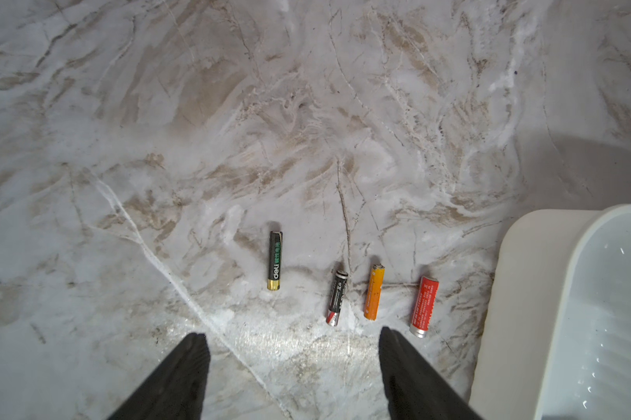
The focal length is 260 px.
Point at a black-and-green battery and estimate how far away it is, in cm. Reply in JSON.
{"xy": [276, 236], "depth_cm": 20.5}
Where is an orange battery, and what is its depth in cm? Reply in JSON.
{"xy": [377, 270], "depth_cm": 21.9}
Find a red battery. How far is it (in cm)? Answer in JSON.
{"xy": [429, 285], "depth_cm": 22.5}
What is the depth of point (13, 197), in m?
0.185
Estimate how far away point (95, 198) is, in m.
0.193
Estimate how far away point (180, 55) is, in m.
0.192
